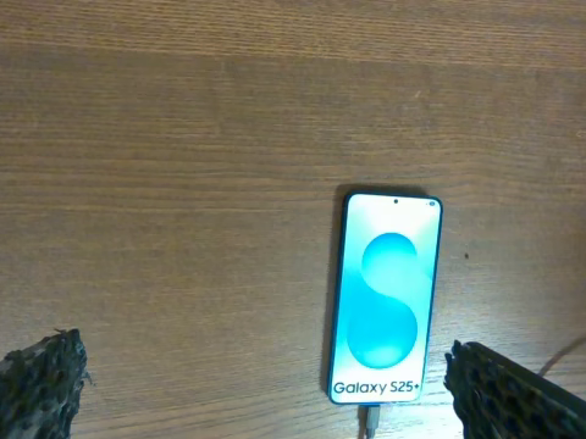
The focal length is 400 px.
* **point (237, 77) depth from viewpoint:** 27 centimeters.
* **point (504, 353) depth from viewpoint:** 33 centimeters.
* **point (272, 99) depth from viewpoint:** 27 centimeters.
* **point (10, 243) depth from viewpoint:** 24 centimeters.
* **point (142, 23) depth from viewpoint:** 25 centimeters.
